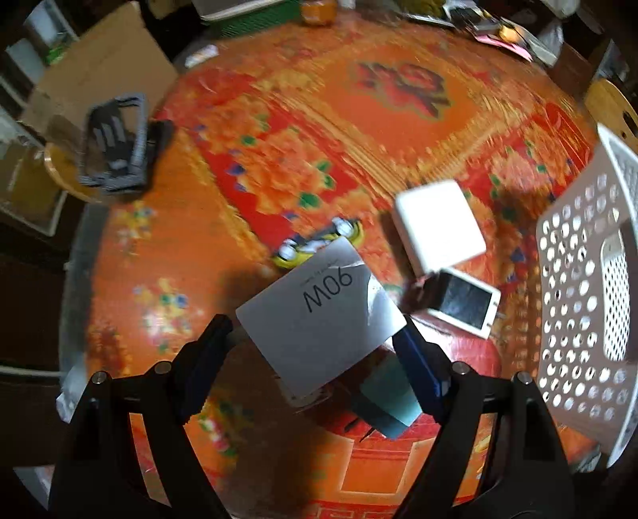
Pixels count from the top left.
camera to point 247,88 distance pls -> 10.8 inches
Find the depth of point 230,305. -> 7.6 inches
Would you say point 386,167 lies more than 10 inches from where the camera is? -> nope
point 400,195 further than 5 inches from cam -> yep
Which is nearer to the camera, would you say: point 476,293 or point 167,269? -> point 476,293
